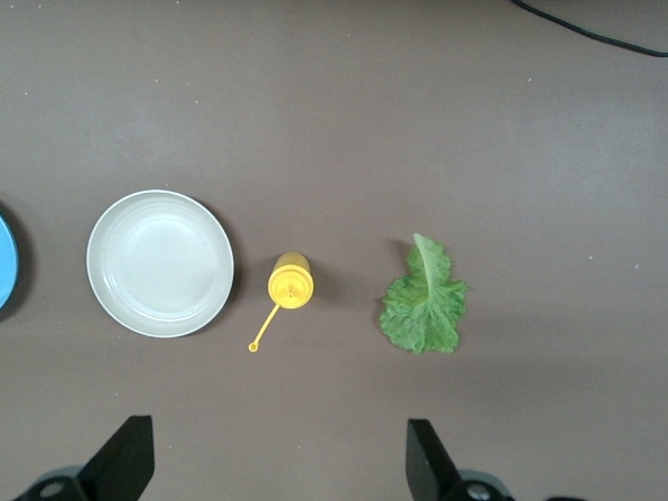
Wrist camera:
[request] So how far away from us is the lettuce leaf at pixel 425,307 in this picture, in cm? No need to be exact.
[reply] 58 centimetres
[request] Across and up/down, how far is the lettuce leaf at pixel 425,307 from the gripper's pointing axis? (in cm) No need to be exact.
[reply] Right 17 centimetres, then down 4 centimetres
